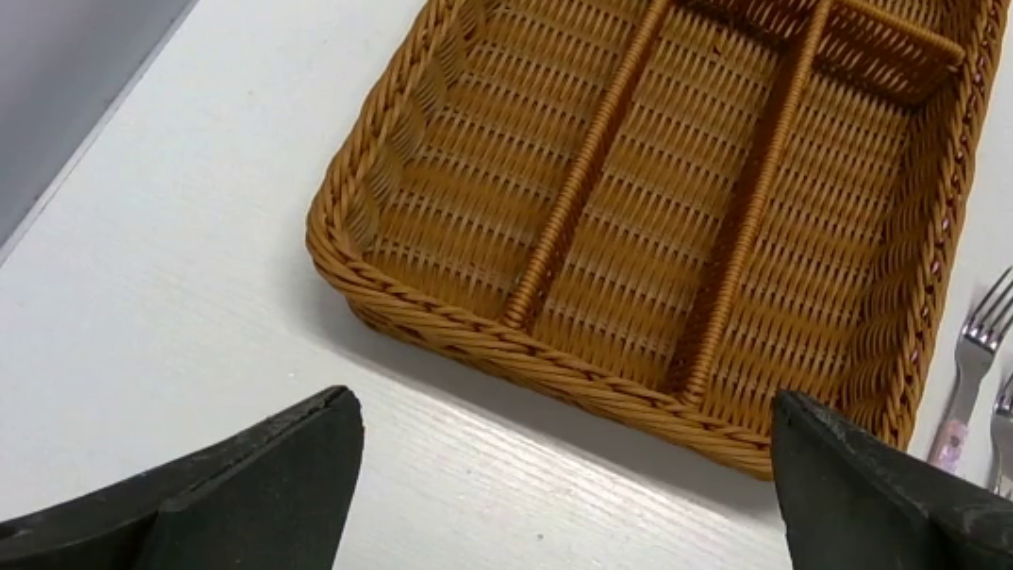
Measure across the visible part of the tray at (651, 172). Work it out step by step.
Real span ≈ 29.8 cm
Opposite edges: (395, 58), (963, 200)
Span in the image = √((963 - 395)² + (200 - 58)²) = 585 px
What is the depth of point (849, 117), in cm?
45.7
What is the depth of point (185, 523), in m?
0.086
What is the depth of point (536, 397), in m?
0.380
